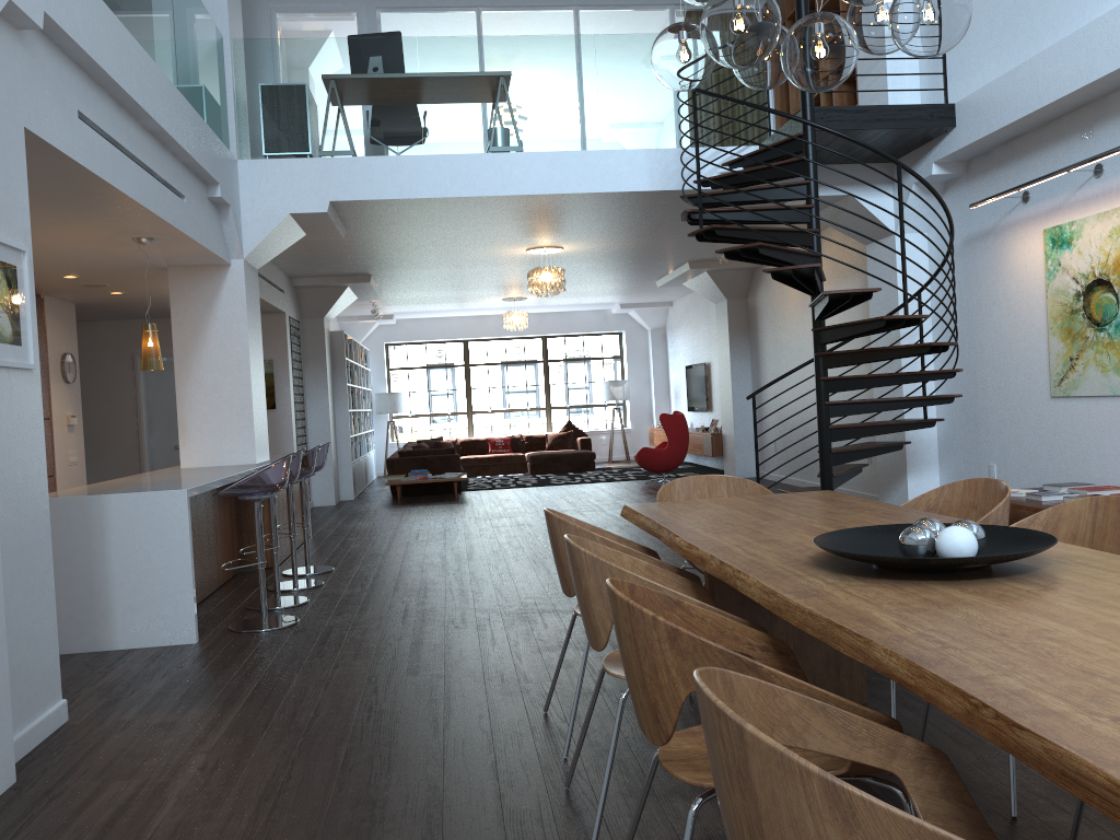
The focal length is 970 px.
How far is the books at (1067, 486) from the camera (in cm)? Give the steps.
Opposite edges: (1041, 487), (1093, 484)
Physical span ≈ 34.9 cm
Span in the image = √((1093 − 1041)² + (487 − 484)²) = 52 px
Depth = focal length × physical span ÷ span in the image = 970 × 34.9 ÷ 52 = 651.0 cm
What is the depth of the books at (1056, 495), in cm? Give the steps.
Opposite edges: (1025, 498), (1081, 493)
Physical span ≈ 34.6 cm
Span in the image = √((1081 − 1025)² + (498 − 493)²) = 56 px
Depth = focal length × physical span ÷ span in the image = 970 × 34.6 ÷ 56 = 599.3 cm
